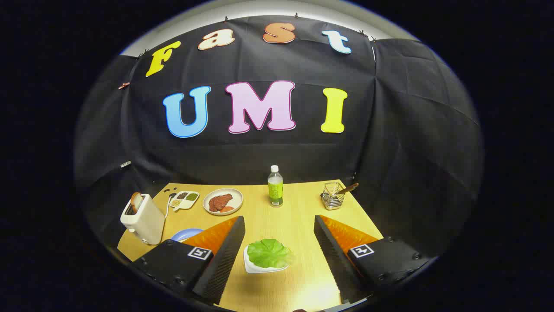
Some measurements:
3D distance between the surface at (272, 135) and the surface at (193, 228):
62.7 cm
3D distance between the surface at (350, 251) and the surface at (217, 172):
85.7 cm
3D distance between the surface at (255, 102) and the surface at (243, 264):
77.7 cm
the surface at (272, 135) camera depth:
73.7 cm
which farther the surface at (350, 251) or the surface at (243, 264):
the surface at (243, 264)
